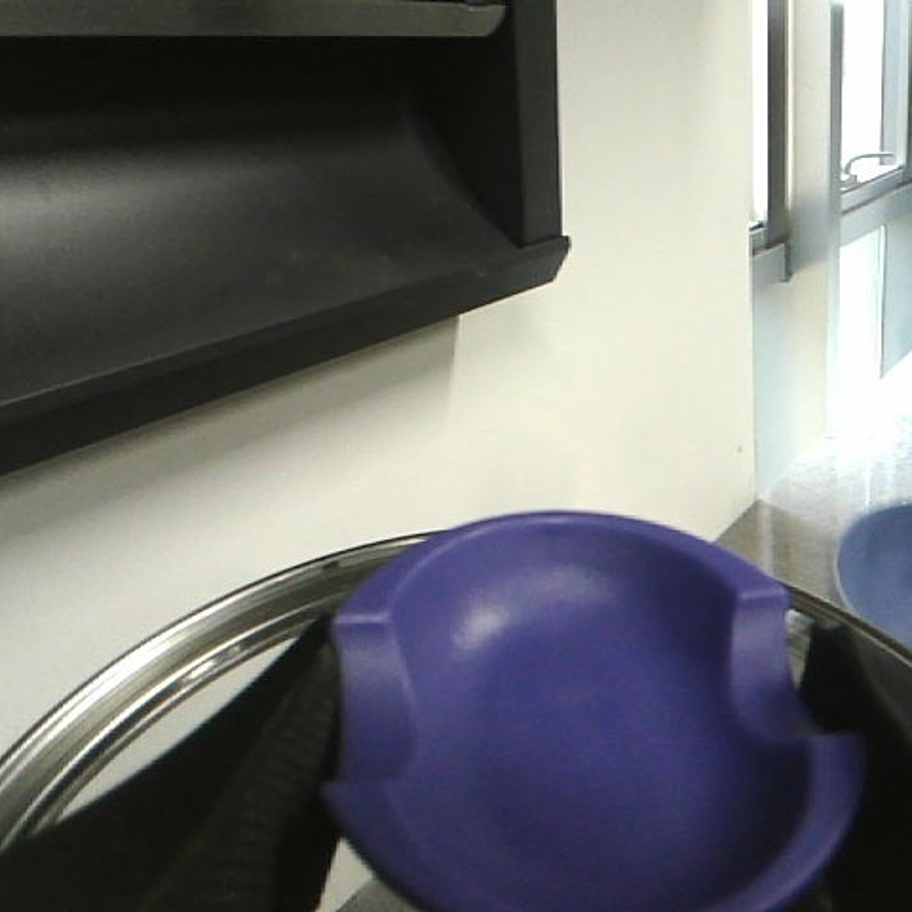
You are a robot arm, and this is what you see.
**What would it take, sideways and vertically, for the arm to point at the dark range hood at (249, 190)? Write numbers in words.**
Left: thirteen centimetres, up: three centimetres

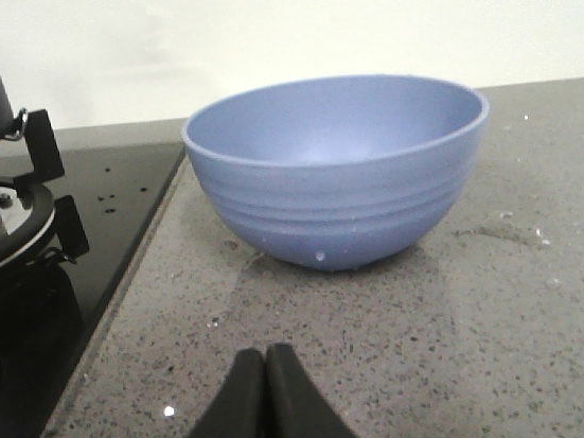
**What would it take, sideways and vertically, for the arm to point at the blue bowl at (329, 172)? Write numbers in words.**
Right: two centimetres, up: three centimetres

